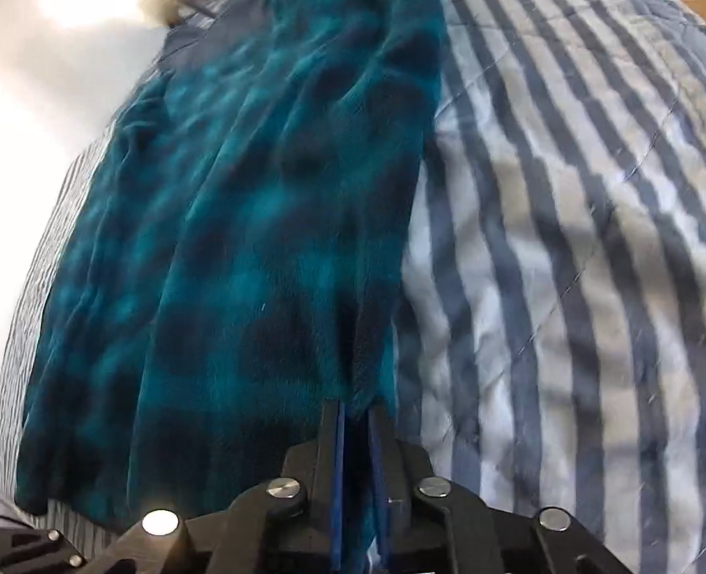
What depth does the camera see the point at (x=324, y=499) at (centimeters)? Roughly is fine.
approx. 7 centimeters

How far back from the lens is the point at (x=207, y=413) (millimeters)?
approx. 159 millimeters

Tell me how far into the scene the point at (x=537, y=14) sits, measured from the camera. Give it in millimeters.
approx. 185 millimeters

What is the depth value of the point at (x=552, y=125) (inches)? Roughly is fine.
approx. 6 inches

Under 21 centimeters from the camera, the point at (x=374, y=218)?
yes

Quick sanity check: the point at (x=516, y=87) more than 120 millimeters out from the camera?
yes

